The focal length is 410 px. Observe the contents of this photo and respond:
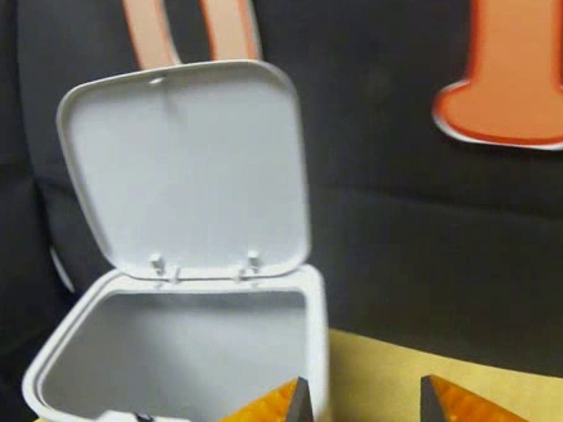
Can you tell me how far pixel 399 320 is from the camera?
0.47 m

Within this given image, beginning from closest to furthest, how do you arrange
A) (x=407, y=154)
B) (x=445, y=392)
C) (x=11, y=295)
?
1. (x=445, y=392)
2. (x=407, y=154)
3. (x=11, y=295)

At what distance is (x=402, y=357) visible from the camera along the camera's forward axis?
51.9 cm

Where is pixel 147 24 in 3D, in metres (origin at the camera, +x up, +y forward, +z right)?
(0.237, 0.399, -0.162)

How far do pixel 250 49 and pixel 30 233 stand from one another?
55.4 centimetres

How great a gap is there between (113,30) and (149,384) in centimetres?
47.6

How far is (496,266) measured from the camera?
0.34m

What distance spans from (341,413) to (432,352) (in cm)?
15.4

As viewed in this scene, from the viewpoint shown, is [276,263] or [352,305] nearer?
[276,263]

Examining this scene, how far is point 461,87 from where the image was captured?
0.27 m

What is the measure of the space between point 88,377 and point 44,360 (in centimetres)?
5.5

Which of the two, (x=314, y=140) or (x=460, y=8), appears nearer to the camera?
(x=460, y=8)

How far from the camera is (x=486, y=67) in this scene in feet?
0.83

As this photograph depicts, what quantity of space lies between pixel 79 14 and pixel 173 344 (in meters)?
0.49

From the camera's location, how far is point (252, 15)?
0.34 meters

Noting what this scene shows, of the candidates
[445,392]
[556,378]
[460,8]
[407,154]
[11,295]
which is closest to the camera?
[445,392]

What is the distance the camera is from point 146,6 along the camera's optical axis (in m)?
0.39

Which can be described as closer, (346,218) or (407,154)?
(407,154)

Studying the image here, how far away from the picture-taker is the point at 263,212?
32.6 centimetres

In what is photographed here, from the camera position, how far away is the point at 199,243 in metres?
0.34

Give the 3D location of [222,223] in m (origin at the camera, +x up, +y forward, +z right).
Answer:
(-0.012, 0.332, -0.050)

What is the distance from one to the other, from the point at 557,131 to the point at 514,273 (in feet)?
0.54

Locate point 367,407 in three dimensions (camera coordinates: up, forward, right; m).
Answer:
(-0.291, 0.459, 0.101)
